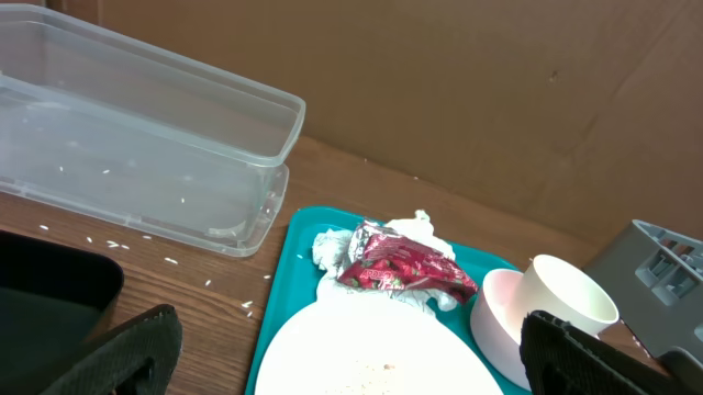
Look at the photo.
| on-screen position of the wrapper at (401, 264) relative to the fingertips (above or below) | above |
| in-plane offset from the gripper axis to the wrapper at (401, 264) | 0.05 m to the right, 0.13 m down |
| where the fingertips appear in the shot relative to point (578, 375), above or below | above |
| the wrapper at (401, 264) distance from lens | 0.33 m |
